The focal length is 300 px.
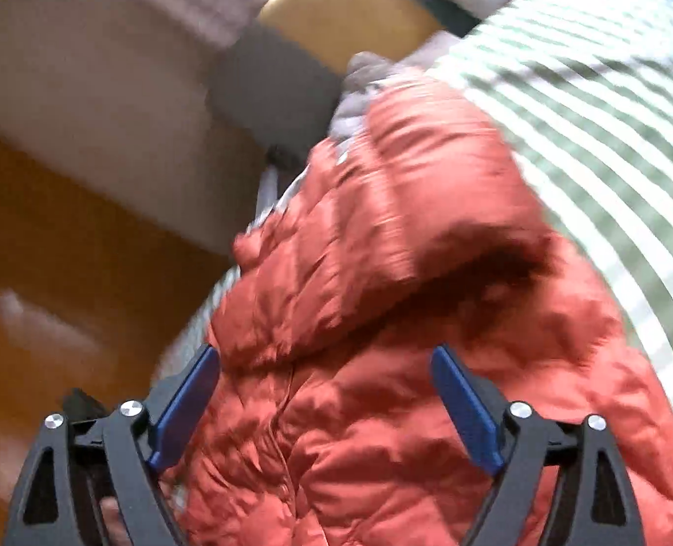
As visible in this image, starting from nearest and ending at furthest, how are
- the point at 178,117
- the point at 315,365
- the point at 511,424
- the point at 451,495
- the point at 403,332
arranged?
the point at 511,424 < the point at 451,495 < the point at 403,332 < the point at 315,365 < the point at 178,117

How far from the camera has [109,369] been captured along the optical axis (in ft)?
3.11

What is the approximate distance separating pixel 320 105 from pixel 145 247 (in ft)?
3.72

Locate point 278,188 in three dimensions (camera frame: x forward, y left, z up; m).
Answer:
(0.908, 0.177, 0.263)

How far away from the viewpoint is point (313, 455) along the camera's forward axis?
0.20 metres

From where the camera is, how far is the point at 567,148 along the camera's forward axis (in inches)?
7.22

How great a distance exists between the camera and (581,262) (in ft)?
0.49

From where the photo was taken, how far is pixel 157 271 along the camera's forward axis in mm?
1357

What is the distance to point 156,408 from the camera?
74 mm

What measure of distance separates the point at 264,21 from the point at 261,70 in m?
0.20

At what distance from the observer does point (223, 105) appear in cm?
96.2

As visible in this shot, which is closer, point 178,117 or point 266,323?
point 266,323

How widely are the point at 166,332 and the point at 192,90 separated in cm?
111.4

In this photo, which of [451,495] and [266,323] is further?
[266,323]

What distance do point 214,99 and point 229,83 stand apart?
0.09 meters

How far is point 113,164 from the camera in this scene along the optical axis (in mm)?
1214

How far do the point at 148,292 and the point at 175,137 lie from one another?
2.509 ft

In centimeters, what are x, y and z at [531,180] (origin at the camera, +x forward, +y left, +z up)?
(20.7, -16.3, 7.5)

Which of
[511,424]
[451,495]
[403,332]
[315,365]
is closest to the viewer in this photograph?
[511,424]

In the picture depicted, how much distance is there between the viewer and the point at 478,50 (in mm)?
319

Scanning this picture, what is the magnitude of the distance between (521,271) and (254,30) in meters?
1.12

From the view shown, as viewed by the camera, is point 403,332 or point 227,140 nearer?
point 403,332

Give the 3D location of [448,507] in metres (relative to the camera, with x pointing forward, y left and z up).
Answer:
(0.126, -0.066, -0.133)
